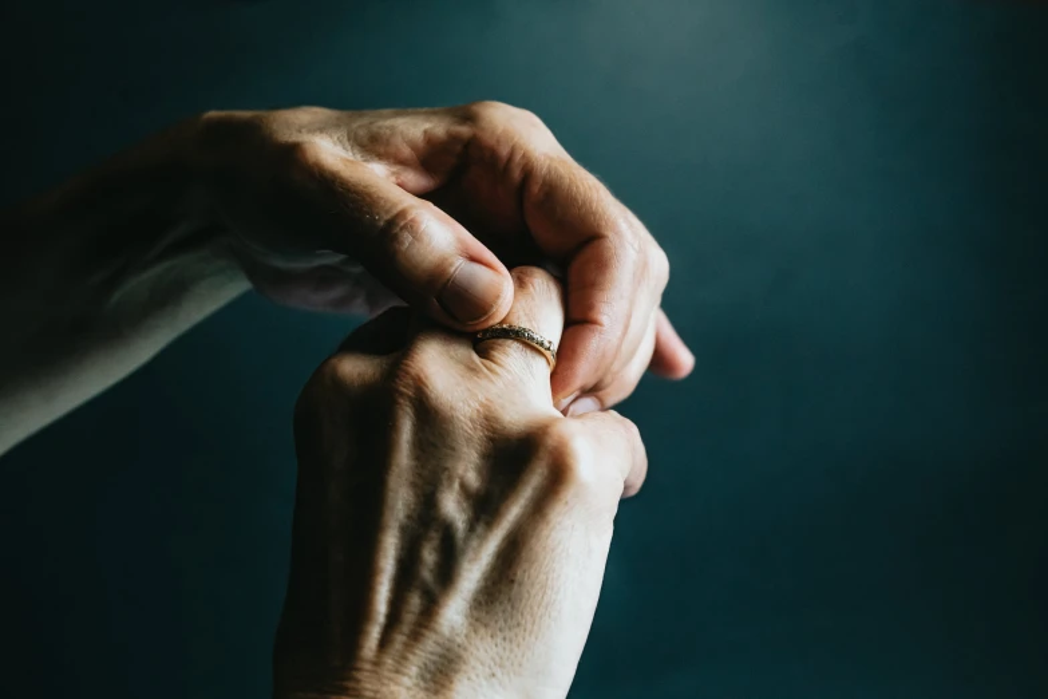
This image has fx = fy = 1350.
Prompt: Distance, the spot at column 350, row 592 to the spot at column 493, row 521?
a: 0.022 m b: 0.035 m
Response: b

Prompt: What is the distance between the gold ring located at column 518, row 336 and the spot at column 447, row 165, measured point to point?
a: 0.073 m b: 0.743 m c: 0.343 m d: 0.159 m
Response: a

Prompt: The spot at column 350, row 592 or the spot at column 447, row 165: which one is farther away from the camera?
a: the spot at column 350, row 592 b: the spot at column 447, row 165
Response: b

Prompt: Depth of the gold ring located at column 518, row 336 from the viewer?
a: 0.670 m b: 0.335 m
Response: b

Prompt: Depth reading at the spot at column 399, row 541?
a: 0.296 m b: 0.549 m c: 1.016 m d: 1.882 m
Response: a

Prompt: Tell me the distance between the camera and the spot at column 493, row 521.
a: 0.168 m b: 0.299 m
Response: b

